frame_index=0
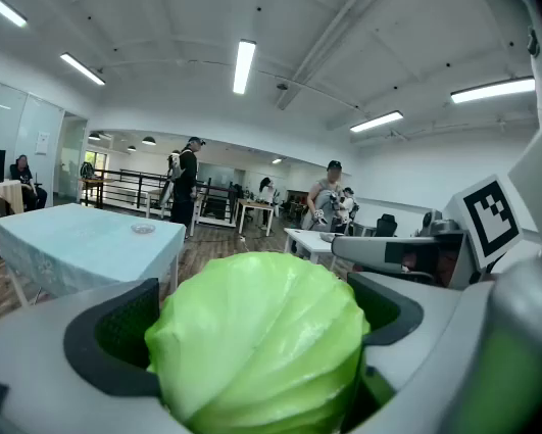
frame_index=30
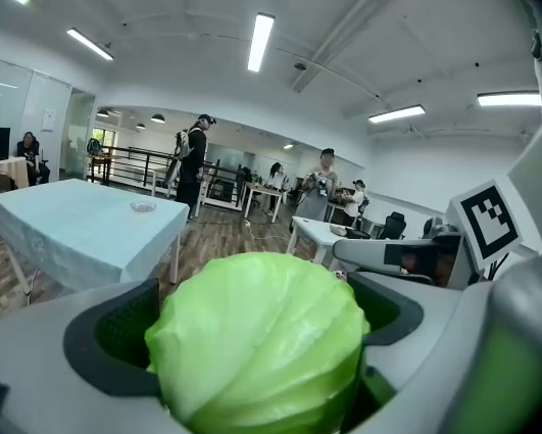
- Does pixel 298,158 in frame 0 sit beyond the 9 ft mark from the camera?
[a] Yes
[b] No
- a
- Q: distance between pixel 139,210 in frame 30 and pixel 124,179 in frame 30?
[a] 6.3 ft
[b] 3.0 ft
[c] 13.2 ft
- c
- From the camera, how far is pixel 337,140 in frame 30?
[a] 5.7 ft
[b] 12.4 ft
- b
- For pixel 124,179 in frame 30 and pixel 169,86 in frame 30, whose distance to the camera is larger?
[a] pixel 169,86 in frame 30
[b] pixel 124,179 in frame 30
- b
